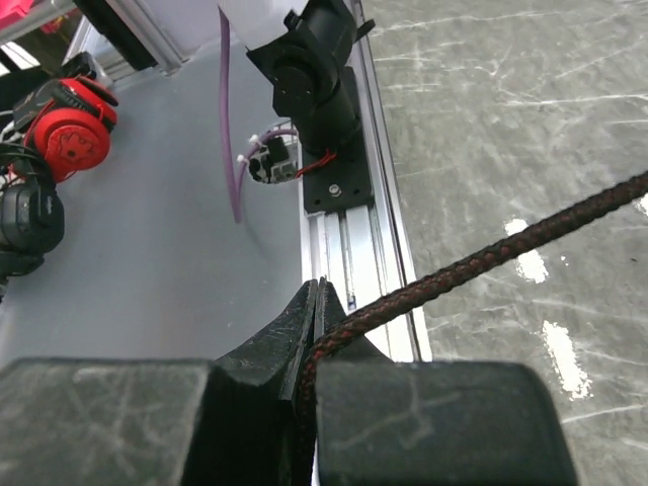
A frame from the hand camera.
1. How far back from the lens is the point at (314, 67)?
32 centimetres
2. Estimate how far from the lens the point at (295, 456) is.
7 centimetres
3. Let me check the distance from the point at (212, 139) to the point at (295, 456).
50 centimetres
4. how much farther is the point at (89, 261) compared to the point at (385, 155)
8 centimetres
